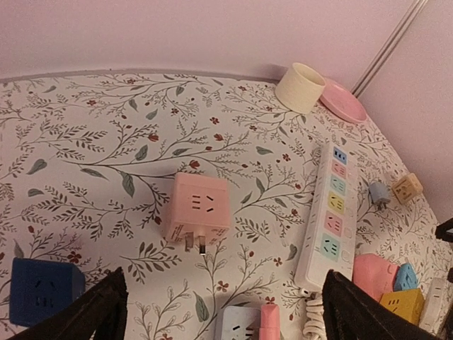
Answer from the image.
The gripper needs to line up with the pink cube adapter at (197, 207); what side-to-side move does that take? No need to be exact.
Left: 3 cm
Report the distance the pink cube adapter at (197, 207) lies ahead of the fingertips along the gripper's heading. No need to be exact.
13 cm
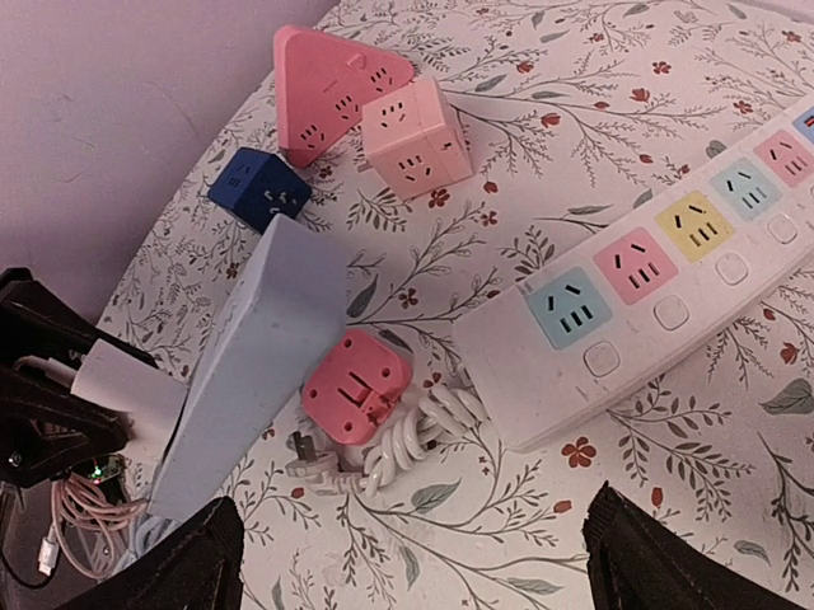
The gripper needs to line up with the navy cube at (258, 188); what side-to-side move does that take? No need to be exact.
Left: 12 cm
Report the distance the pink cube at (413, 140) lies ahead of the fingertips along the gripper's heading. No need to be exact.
22 cm
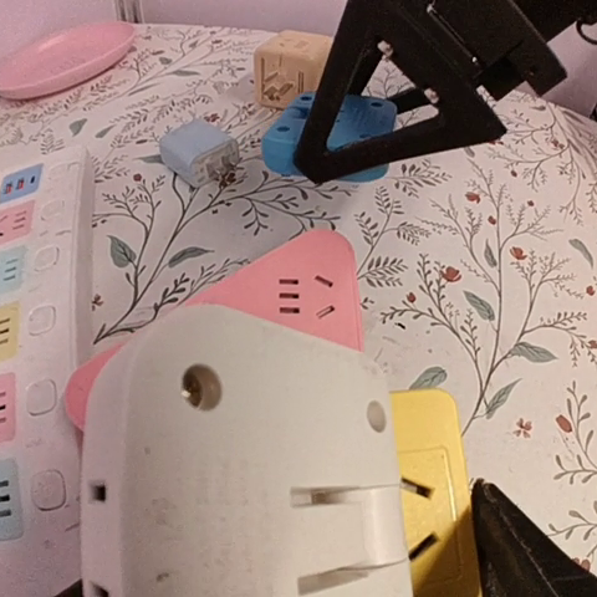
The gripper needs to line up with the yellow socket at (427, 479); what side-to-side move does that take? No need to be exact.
Right: 2 cm
